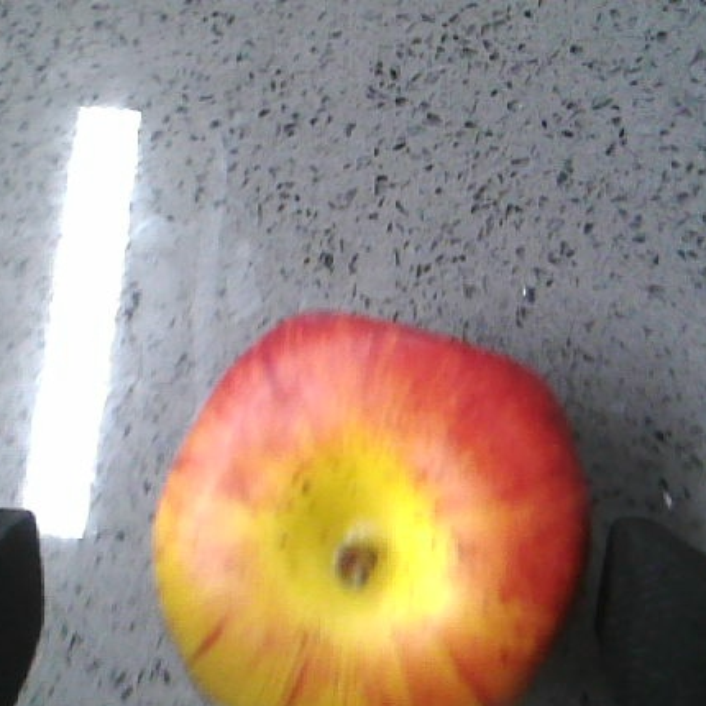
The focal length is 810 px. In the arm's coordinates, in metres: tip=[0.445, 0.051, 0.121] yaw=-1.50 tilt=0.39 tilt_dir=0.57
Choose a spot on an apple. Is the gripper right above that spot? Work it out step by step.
Apple: pixel (371, 518)
Where the gripper would land: (325, 569)
Gap right in the picture ≈ 0.008 m
Gap up in the picture ≈ 0.009 m
Picture right, in the arm's axes = (cos(yaw), sin(yaw)) = (cos(-1.50), sin(-1.50)) = (0.071, -0.997)
Picture up, in the arm's axes = (-sin(yaw), cos(yaw)) = (0.997, 0.071)
Move = gap right × picture right + gap up × picture up = 0.008 × (0.071, -0.997) + 0.009 × (0.997, 0.071) = (0.010, -0.007) m
New position = tip + move = (0.445, 0.051) + (0.010, -0.007) = (0.455, 0.044) m
Length of the move = √(0.010² + (-0.007)²) = 0.012 m
Lined up (within 0.02 m)? 0.012 < 0.02, so yes
